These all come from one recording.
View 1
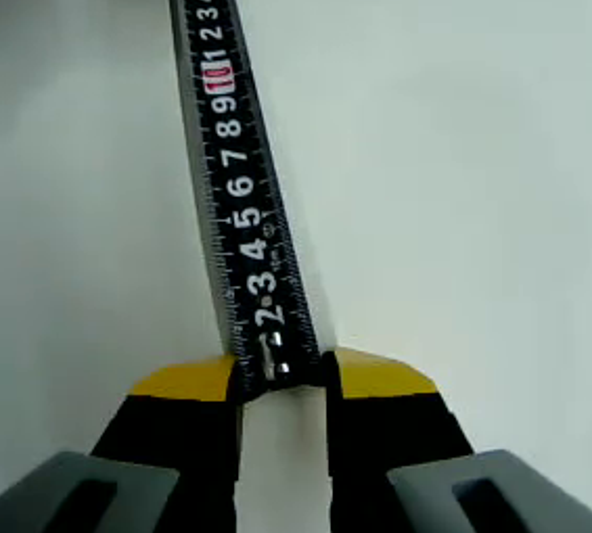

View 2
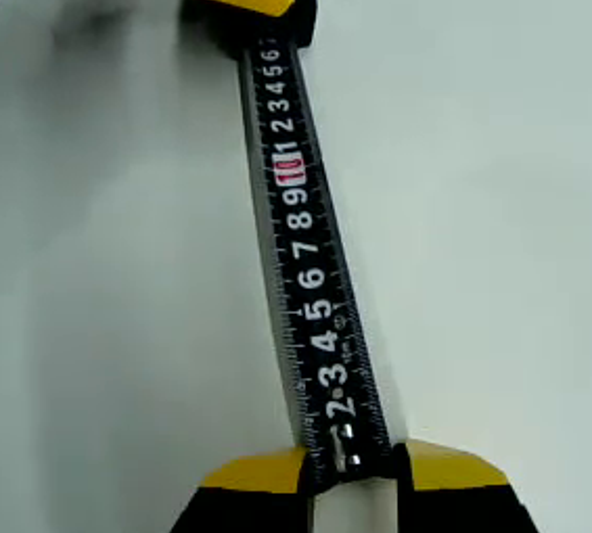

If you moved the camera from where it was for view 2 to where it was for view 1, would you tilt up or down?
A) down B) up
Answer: A)
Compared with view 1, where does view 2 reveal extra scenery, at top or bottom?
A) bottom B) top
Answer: B)
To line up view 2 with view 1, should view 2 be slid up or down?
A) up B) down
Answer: A)
